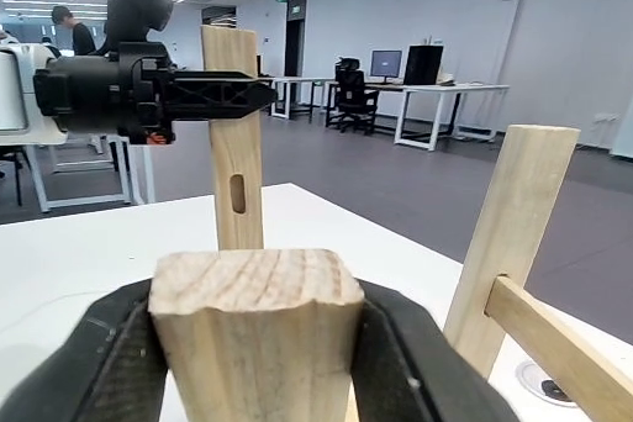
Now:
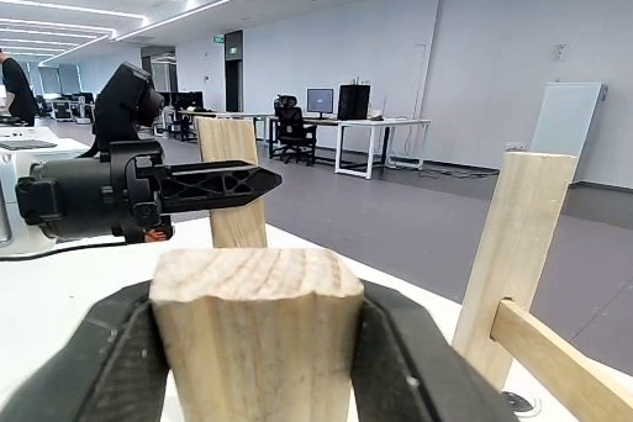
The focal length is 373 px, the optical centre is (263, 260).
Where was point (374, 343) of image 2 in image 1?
on the gripper
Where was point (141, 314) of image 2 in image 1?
on the gripper
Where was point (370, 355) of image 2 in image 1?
on the gripper
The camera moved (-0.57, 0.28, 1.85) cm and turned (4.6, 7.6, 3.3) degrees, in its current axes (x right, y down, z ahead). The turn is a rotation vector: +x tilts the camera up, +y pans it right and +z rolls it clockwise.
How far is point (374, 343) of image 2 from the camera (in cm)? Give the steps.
In image 1: it moves with the camera, so can't triangulate
Estimated depth ≈ 7.6 cm
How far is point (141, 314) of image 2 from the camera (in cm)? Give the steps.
In image 1: it moves with the camera, so can't triangulate
Estimated depth ≈ 7.8 cm
